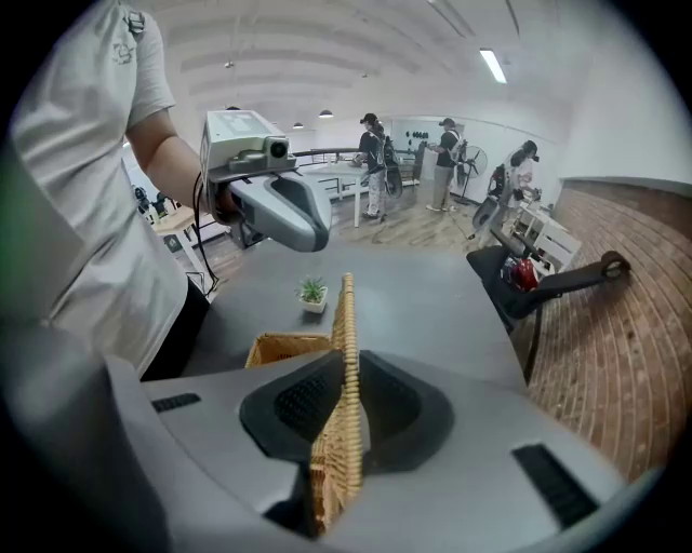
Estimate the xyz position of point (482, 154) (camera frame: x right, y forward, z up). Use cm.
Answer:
(326.1, 279.7, 284.1)

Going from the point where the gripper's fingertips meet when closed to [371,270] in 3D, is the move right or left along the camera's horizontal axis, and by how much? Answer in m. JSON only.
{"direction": "right", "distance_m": 0.075}

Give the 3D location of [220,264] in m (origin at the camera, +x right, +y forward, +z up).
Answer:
(-1.732, 1.853, 0.092)

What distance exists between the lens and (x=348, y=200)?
135.35 inches

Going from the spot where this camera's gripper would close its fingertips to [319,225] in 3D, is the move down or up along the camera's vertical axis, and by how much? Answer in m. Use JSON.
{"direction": "up", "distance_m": 0.090}

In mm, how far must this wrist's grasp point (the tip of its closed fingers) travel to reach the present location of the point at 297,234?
87

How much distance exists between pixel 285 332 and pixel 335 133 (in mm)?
5890

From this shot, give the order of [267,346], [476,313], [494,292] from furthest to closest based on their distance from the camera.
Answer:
1. [494,292]
2. [476,313]
3. [267,346]

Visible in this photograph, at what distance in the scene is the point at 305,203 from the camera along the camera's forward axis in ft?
0.493

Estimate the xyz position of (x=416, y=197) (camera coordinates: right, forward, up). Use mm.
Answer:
(1677, 3685, 1838)

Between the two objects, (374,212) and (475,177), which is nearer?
(374,212)

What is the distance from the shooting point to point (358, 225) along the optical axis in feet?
8.036

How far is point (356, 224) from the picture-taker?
2.400 metres

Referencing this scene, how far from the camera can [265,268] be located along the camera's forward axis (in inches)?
19.98

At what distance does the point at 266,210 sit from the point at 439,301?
17.12 inches

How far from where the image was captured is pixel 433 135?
3386mm

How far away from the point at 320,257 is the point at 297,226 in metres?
0.434

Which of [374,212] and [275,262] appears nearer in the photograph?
[275,262]

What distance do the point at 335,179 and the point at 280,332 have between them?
361.7 centimetres

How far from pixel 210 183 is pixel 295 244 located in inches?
4.60

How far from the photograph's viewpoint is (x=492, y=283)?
2.867 ft

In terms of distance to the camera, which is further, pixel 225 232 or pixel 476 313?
pixel 225 232

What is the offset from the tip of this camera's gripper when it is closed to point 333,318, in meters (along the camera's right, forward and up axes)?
(-0.030, 0.263, -0.057)

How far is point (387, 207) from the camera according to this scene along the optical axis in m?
3.085

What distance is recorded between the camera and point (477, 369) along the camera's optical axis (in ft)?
0.839

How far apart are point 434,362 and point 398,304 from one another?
160mm

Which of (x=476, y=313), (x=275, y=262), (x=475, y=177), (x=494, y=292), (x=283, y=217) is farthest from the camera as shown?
(x=475, y=177)
